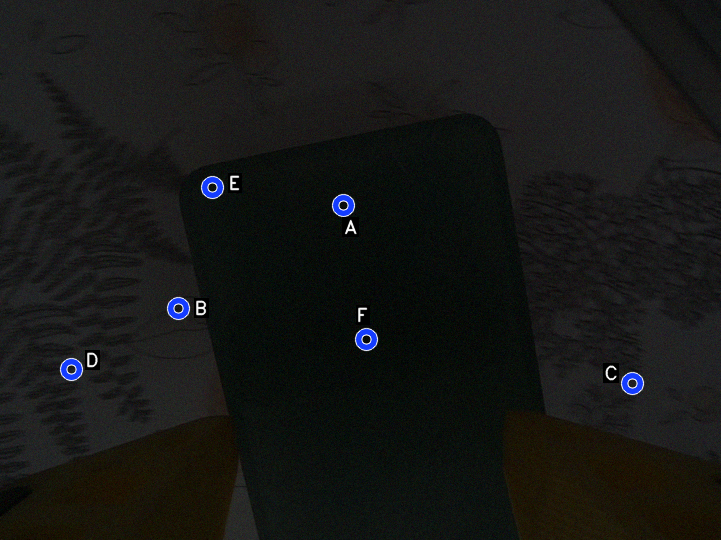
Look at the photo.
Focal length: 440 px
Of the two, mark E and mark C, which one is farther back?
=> Mark C is further.
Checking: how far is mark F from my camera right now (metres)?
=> About 0.099m from the camera.
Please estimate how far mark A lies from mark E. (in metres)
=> approx 0.029m
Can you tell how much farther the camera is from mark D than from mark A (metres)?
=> Approximately 0.021m.
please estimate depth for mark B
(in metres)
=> 0.117m or so.
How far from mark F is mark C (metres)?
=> approx 0.078m
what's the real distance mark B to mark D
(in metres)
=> My estimate is 0.034m.
